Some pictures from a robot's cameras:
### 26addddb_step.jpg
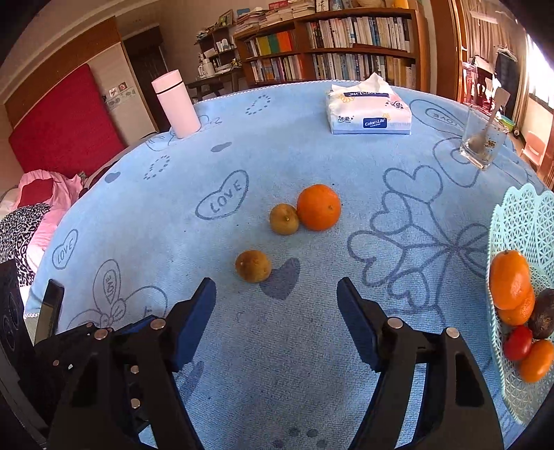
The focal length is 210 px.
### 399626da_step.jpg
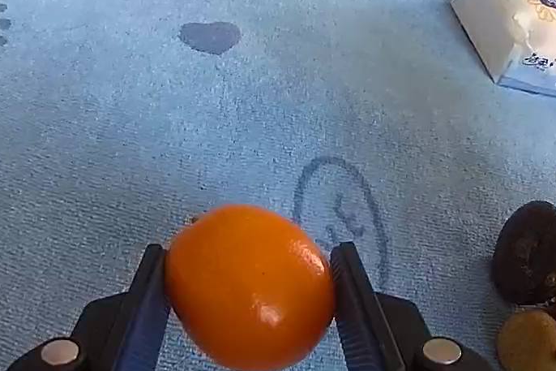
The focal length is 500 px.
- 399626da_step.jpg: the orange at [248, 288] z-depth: 0.100 metres
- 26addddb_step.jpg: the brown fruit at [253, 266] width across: 0.029 metres
